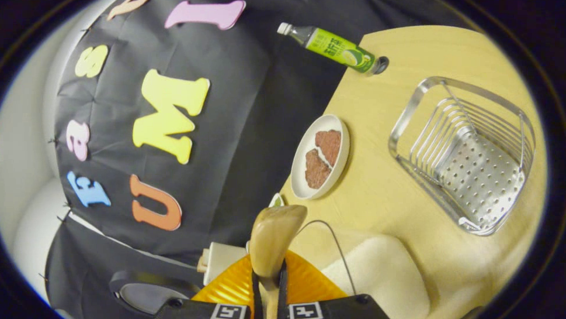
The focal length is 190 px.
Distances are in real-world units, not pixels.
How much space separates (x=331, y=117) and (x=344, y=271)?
0.346m

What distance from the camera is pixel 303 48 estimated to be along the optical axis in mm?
512

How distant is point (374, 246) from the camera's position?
187 millimetres

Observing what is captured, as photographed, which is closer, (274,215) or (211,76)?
(274,215)

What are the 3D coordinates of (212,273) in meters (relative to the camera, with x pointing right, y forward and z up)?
(-0.203, 0.433, -0.382)

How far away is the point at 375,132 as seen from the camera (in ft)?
0.958

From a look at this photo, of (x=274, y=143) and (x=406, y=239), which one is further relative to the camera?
(x=274, y=143)

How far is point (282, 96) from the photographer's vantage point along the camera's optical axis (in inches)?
22.83

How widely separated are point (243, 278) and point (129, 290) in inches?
15.51

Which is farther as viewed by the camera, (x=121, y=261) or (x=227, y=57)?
(x=121, y=261)

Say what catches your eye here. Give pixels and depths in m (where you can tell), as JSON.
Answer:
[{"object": "wooden spoon", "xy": [273, 238], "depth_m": 0.089}, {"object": "white rice", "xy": [379, 281], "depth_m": 0.142}, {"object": "metal chopstick holder", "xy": [466, 153]}, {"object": "green bottle", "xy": [338, 45], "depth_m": 0.282}, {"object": "white toaster", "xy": [221, 259], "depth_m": 0.522}]

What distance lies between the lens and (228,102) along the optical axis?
0.574 metres

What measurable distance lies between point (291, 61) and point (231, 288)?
63.5cm

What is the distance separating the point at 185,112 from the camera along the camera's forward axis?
580 mm

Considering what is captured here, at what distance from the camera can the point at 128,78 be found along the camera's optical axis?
48.0 cm

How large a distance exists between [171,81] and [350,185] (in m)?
0.657

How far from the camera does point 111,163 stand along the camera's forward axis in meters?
0.595

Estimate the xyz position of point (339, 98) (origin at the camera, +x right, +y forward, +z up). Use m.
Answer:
(0.153, 0.464, 0.185)
